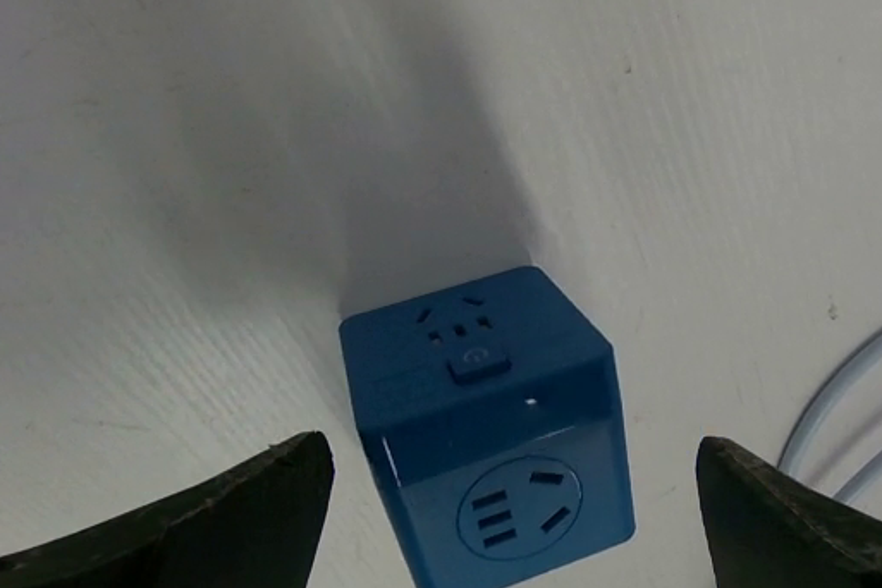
The TCP must translate sideways to align with the blue cube socket at [485, 394], by 6 mm to the left.
In the gripper's forward direction, the gap from the tips to the blue cube socket at [485, 394] measures 8 mm.
